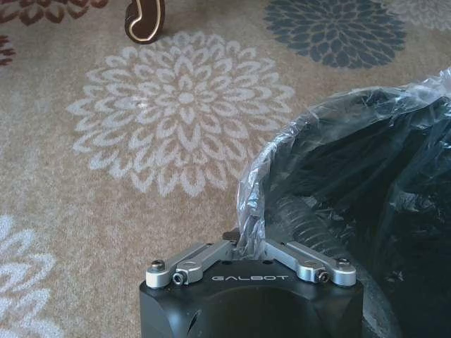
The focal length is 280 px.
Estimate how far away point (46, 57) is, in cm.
61.1
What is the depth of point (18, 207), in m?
0.43
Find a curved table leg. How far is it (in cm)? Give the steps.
Pixel: (144, 17)
Endpoints: (125, 21), (163, 21)
Span in the image = 163 - 125 = 38 px
True span ≈ 8.6 cm
Distance = focal length * true span / span in the image = 280 * 8.6 / 38 = 63.4 cm
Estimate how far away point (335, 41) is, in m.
0.70
